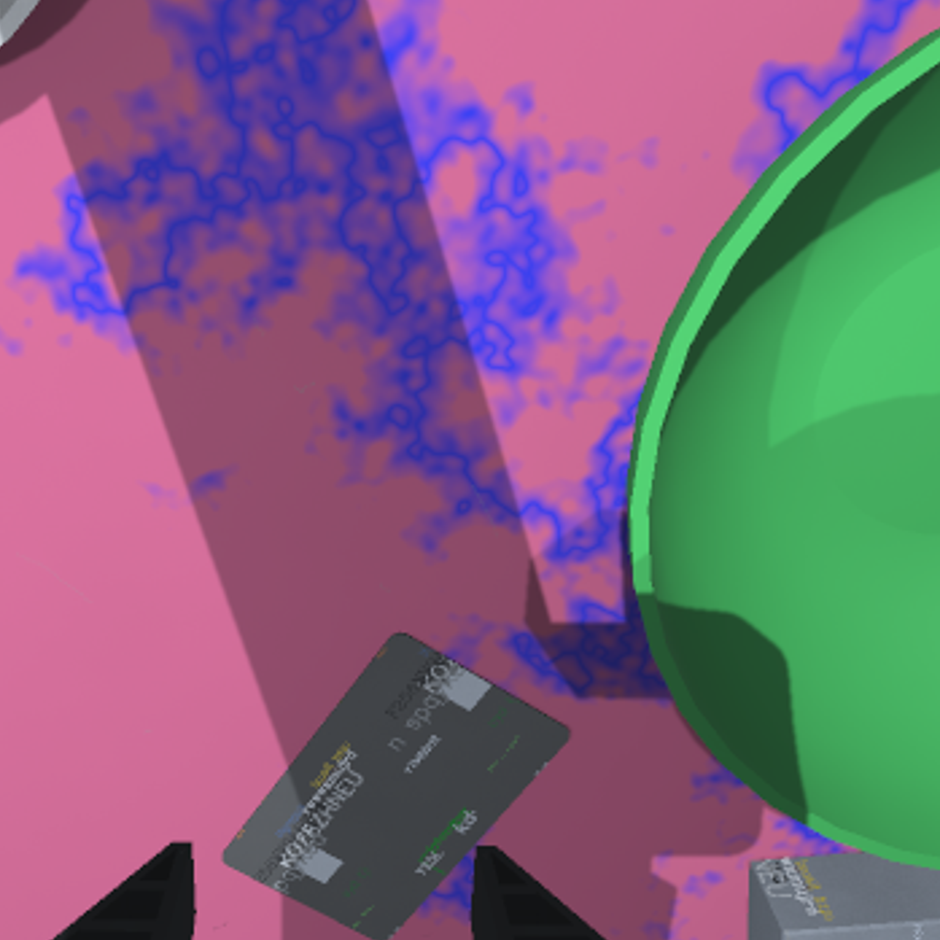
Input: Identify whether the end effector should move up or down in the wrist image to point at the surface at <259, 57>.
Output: Up
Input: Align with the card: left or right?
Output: Right
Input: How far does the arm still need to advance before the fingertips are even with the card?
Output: About 10.2cm
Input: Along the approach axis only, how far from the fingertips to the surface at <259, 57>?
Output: About 10.3cm
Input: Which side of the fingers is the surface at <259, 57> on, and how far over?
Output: 1.5cm to the left
